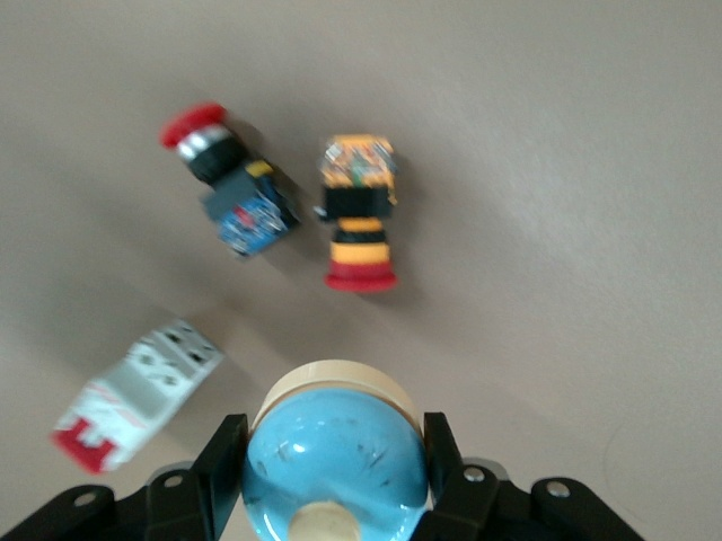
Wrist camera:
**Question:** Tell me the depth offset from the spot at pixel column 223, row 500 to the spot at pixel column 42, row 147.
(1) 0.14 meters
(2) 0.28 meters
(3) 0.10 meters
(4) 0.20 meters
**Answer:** (1) 0.14 meters

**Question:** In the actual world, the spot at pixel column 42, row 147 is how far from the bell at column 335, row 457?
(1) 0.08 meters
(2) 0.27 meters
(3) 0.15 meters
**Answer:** (2) 0.27 meters

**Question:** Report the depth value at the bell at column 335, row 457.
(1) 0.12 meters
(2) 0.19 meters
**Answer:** (1) 0.12 meters

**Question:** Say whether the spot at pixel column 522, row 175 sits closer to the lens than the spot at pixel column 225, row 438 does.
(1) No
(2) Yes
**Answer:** (1) No

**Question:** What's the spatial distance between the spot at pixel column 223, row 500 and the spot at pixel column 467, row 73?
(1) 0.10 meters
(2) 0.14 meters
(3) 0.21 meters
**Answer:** (3) 0.21 meters

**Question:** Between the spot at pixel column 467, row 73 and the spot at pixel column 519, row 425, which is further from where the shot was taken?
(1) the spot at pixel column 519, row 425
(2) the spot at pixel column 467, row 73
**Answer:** (1) the spot at pixel column 519, row 425

